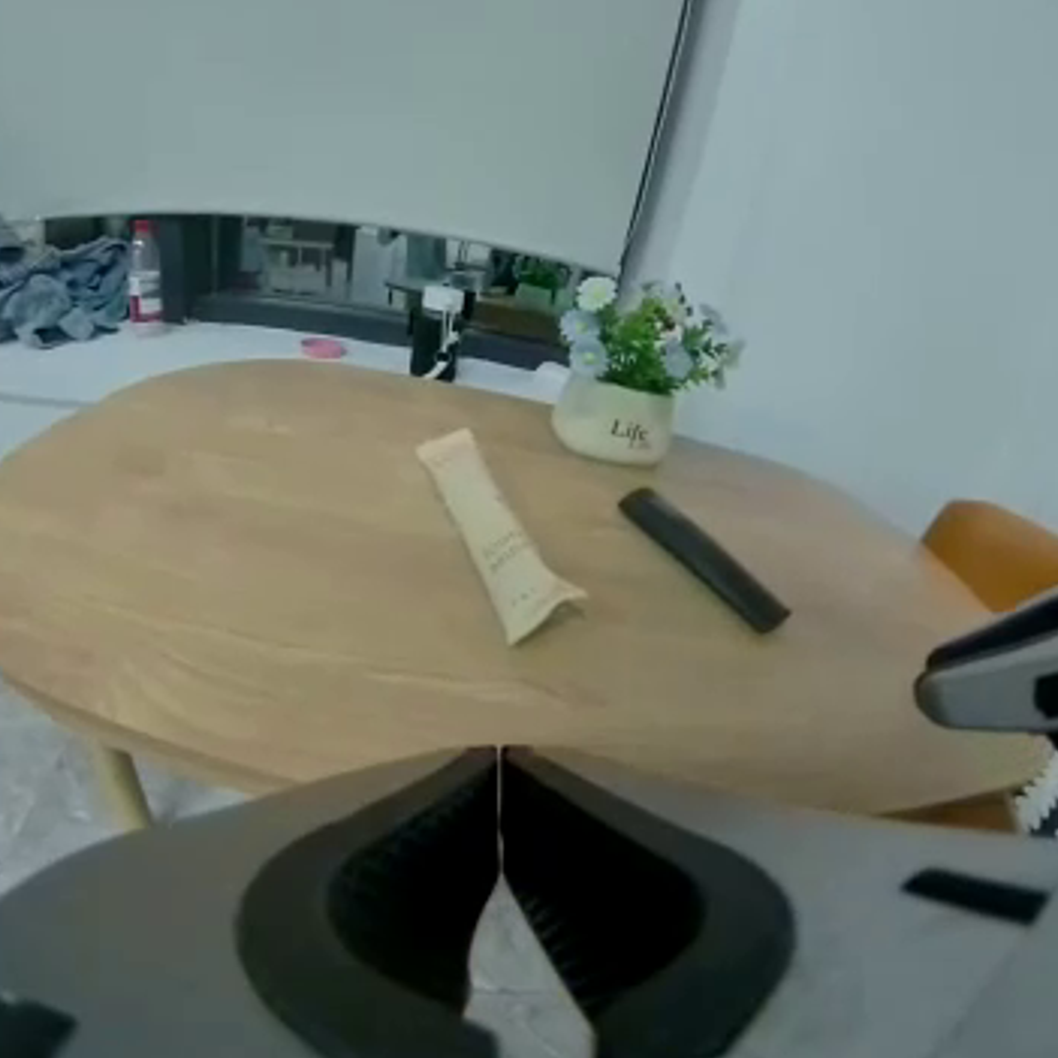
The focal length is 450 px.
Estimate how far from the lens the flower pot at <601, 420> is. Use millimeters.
430 mm
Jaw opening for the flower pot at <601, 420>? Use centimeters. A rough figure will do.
7 cm
